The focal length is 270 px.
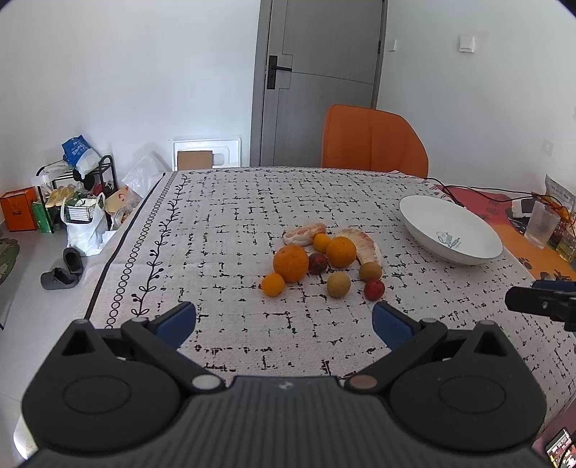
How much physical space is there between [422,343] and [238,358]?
0.176 m

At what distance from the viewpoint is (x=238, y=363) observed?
0.685 ft

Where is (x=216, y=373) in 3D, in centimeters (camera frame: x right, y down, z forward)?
(-5.7, 11.0, 19.7)

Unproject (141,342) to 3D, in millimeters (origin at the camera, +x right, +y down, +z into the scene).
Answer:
(-46, 33, 72)

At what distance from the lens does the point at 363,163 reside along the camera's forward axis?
3.023 ft

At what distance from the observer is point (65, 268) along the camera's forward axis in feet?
4.102

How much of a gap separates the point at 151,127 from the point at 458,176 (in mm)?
1848

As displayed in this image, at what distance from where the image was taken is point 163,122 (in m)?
1.527

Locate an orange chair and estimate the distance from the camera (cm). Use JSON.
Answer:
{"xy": [374, 144], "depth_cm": 92.9}

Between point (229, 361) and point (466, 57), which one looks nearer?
point (229, 361)

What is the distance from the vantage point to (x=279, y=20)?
128.3 cm

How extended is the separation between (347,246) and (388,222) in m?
0.163

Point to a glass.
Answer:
[539,229]

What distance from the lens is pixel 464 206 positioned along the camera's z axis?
0.565m

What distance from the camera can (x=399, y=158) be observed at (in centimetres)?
94.3

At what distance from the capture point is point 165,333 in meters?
0.098

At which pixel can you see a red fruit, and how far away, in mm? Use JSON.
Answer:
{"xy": [374, 290], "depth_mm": 281}

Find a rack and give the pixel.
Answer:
(43, 199)

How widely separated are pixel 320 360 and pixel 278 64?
1.754 metres

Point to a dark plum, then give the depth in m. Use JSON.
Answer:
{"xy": [318, 263], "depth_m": 0.309}

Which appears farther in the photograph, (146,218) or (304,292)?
(146,218)

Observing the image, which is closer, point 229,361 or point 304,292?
point 229,361
